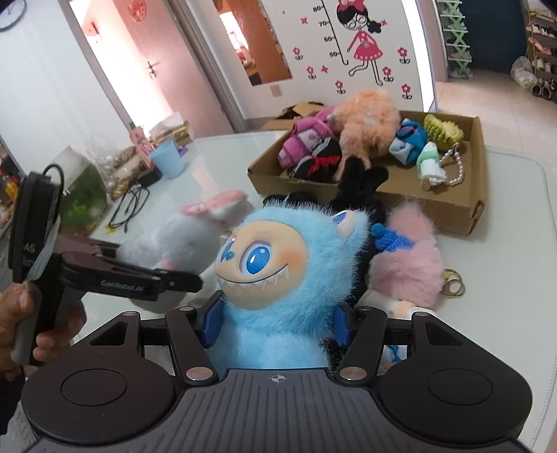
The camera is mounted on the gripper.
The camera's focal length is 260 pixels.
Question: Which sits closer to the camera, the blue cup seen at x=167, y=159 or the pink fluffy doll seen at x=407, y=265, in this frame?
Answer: the pink fluffy doll

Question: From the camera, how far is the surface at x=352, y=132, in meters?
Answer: 0.332 meters

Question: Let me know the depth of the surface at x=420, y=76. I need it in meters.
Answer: 0.977 meters

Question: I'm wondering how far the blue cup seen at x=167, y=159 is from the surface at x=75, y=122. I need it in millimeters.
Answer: 1160 millimeters

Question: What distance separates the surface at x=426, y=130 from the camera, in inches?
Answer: 12.8 inches

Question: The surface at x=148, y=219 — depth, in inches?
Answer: 20.8 inches

